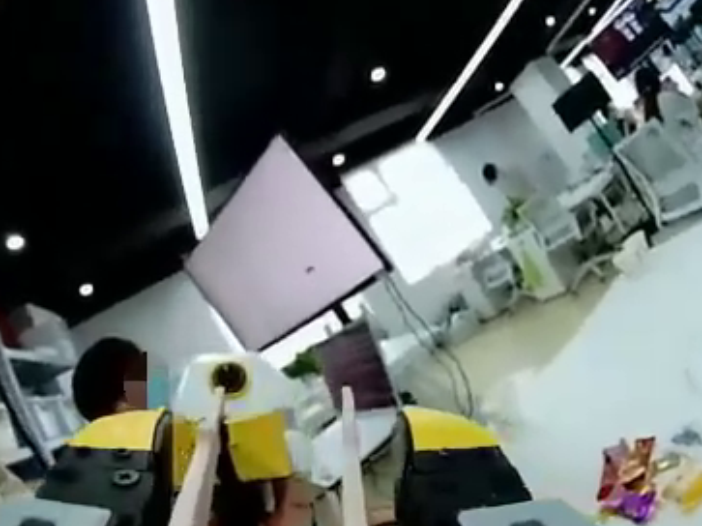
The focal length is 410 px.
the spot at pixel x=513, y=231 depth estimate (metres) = 4.192
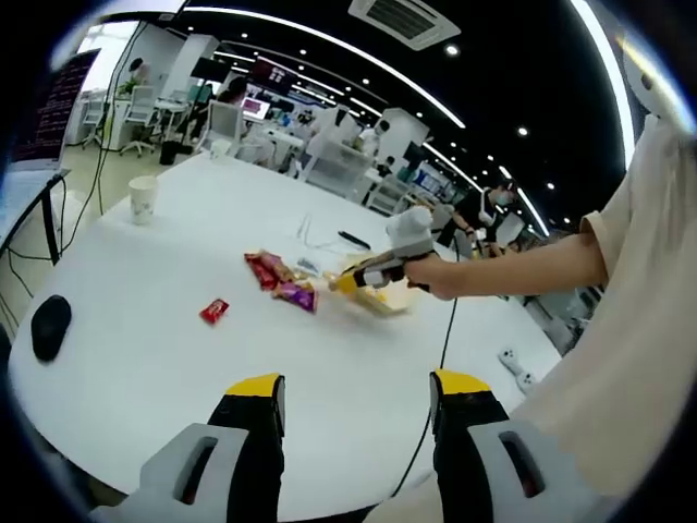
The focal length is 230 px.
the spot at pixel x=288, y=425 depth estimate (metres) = 0.219
